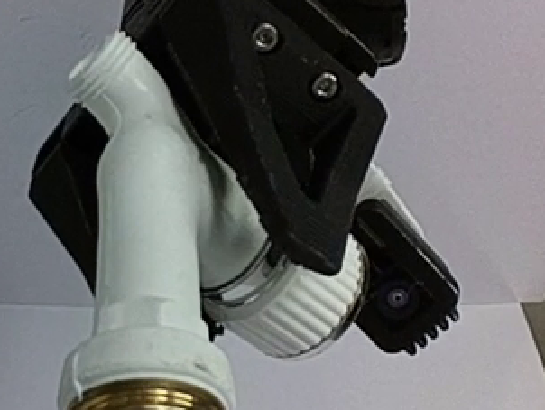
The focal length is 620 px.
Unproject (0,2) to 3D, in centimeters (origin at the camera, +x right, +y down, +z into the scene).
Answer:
(-29.2, -22.7, 61.5)

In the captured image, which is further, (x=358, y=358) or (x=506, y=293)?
(x=506, y=293)

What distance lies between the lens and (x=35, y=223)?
2.706 ft

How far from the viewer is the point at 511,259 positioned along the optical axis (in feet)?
3.142

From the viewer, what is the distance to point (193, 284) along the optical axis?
10.3 centimetres

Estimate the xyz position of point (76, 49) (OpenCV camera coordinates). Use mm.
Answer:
(-218, -178, 666)

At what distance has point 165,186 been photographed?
11.4 cm

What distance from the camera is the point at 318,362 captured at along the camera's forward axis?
2.970ft

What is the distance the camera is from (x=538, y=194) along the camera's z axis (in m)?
0.874

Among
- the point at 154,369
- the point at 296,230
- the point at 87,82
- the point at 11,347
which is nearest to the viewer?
the point at 154,369

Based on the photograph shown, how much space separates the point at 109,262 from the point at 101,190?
21 mm

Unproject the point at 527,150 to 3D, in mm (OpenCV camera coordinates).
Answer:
(358, -74, 823)

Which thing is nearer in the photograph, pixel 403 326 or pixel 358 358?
pixel 403 326

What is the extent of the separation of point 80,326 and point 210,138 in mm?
853

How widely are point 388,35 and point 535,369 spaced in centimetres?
82.7

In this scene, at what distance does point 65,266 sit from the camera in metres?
0.884

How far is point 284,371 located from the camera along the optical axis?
0.888 meters

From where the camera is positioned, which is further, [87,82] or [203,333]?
[87,82]

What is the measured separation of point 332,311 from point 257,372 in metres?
0.772

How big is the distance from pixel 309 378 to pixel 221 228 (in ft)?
2.606

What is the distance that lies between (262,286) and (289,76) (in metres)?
0.055

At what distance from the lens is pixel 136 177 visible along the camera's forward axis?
0.115m

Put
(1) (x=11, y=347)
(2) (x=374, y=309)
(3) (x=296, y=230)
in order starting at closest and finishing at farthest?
(3) (x=296, y=230) → (2) (x=374, y=309) → (1) (x=11, y=347)
